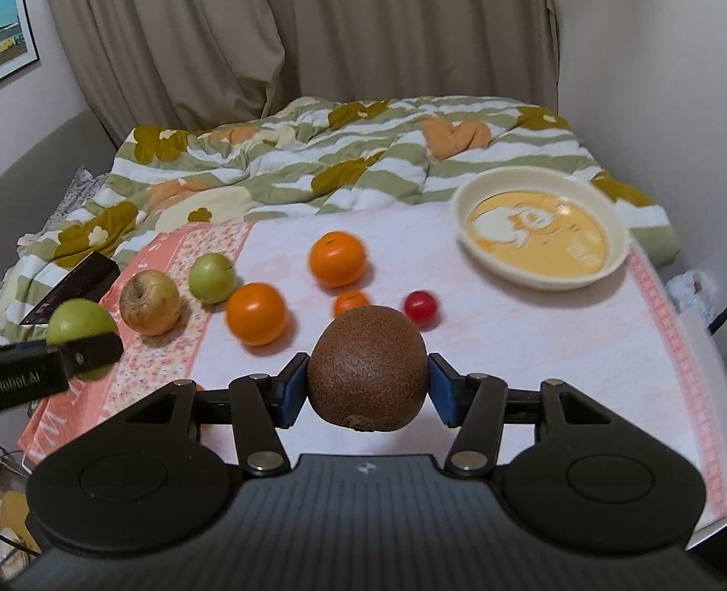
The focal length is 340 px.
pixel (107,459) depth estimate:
4.8 cm
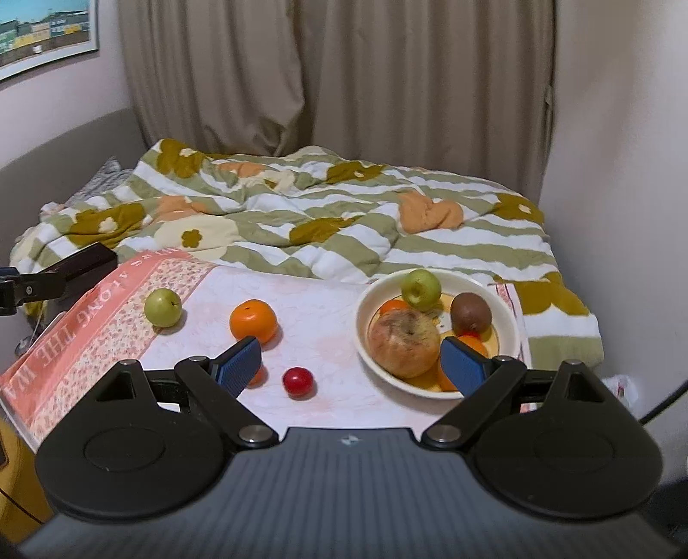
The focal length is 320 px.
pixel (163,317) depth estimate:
36.7 cm
